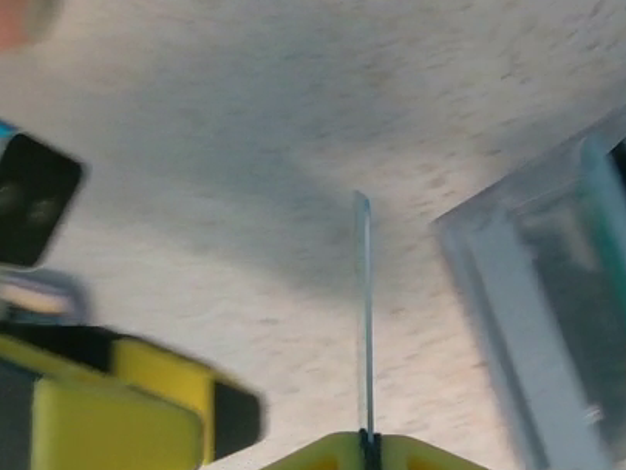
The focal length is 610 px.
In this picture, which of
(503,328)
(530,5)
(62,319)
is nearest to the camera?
(503,328)

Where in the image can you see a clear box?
(535,314)

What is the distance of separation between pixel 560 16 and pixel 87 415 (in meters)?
0.217

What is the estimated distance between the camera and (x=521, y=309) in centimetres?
17.9

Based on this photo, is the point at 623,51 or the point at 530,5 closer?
the point at 623,51

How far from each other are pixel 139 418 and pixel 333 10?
23.7 centimetres

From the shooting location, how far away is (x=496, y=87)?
25.0 centimetres

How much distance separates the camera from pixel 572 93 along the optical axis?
0.749 ft

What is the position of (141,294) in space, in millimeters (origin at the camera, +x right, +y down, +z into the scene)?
(-113, 40, 414)

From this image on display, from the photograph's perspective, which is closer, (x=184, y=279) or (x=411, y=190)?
(x=411, y=190)

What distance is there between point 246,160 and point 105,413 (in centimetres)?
22.6

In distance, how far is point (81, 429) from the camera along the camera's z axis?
0.455ft

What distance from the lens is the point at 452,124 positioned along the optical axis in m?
0.263

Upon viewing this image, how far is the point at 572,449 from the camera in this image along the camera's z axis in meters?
0.166

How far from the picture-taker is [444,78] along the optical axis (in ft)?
0.876

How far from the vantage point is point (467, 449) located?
9.82 inches

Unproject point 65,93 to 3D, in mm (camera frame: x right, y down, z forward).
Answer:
(-195, -112, 498)

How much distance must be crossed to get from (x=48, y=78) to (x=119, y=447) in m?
0.449
